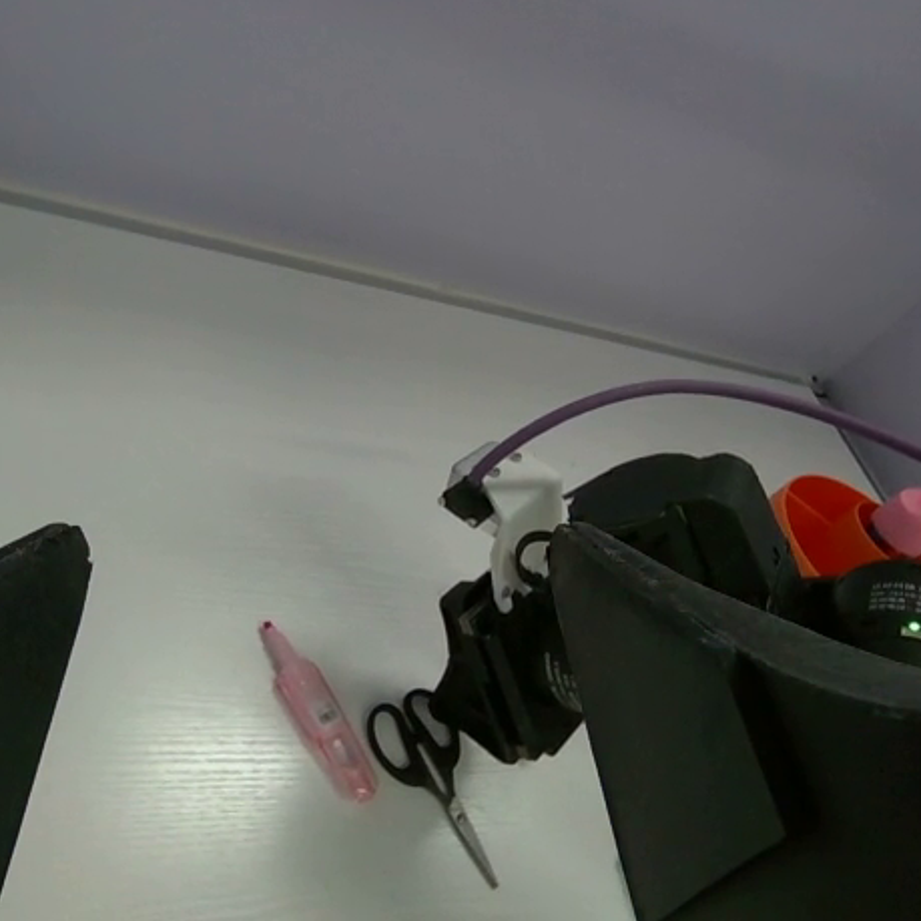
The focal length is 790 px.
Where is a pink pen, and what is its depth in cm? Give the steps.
Position in the image: (308, 699)
Edge pixels: (266, 623), (362, 799)
Apparent size = √((362 - 266)² + (799 - 623)²) = 200 px
Physical size ≈ 11.4 cm
Distance = focal length × physical size / apparent size = 790 × 11.4 / 200 = 45.0 cm
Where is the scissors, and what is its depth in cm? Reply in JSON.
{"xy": [432, 759], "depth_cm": 46.7}
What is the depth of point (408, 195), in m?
0.72
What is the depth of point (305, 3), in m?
0.59
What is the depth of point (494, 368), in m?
0.73
